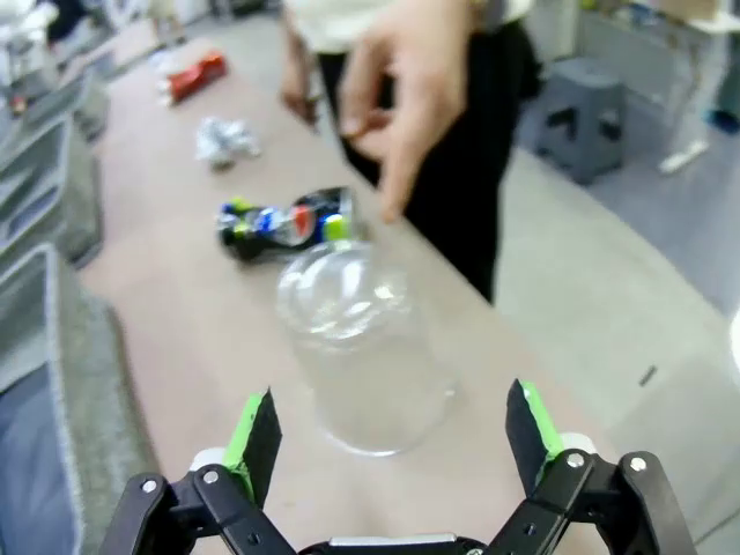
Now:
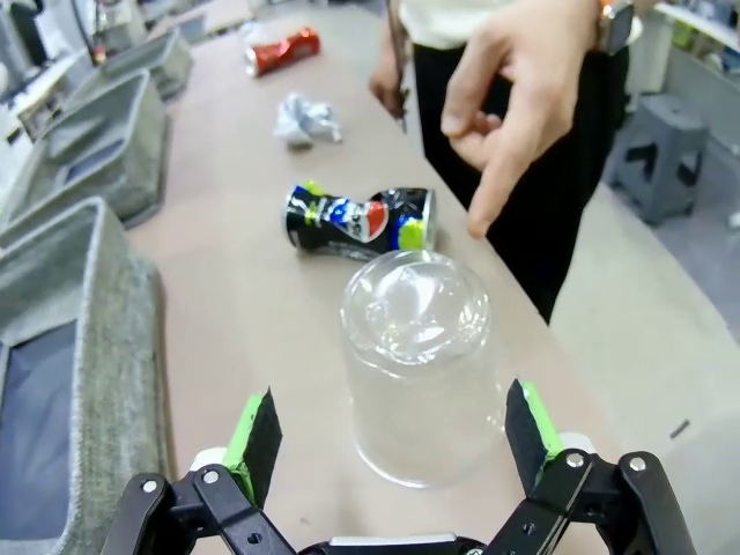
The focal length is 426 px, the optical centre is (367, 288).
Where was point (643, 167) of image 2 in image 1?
[565, 130]
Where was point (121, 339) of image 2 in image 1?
[92, 370]
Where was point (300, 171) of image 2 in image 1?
[225, 189]
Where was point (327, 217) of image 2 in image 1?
[256, 228]
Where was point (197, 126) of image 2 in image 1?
[124, 162]
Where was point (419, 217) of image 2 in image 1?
[338, 214]
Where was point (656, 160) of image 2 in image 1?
[576, 121]
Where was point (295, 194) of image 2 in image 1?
[225, 211]
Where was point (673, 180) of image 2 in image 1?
[597, 138]
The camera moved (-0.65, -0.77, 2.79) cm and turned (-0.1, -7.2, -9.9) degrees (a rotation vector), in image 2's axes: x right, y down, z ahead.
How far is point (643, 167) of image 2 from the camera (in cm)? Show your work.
Match in image 1: (565, 130)
Lens distortion: too large to triangulate
Depth ≈ 152.8 cm
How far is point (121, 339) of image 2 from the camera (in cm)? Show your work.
Match in image 1: (92, 370)
Lens distortion: too large to triangulate
Depth ≈ 24.3 cm
